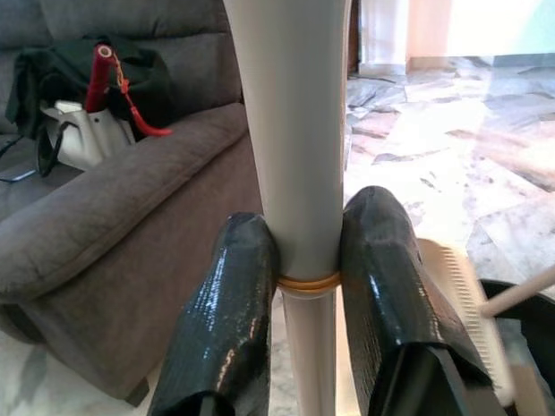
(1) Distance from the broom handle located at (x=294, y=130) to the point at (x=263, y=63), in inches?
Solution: 0.6 in
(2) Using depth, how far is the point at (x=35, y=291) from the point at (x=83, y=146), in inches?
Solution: 17.8 in
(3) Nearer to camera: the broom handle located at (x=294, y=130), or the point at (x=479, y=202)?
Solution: The broom handle located at (x=294, y=130)
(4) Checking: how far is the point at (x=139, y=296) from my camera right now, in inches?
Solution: 28.4 in
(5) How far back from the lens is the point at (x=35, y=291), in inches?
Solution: 21.7 in
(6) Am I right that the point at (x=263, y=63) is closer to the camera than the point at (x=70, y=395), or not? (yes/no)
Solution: Yes
